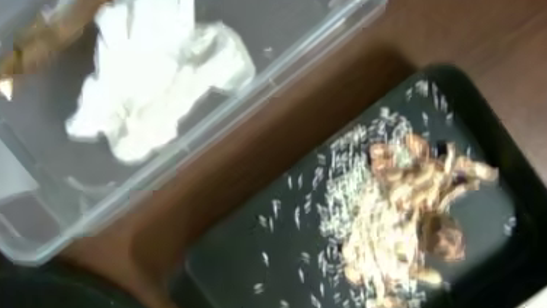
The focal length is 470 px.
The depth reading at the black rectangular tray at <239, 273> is 38 cm.
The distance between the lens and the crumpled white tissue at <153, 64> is 33 cm.
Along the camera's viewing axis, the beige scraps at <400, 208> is 38 cm out.
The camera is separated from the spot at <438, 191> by 37 cm.
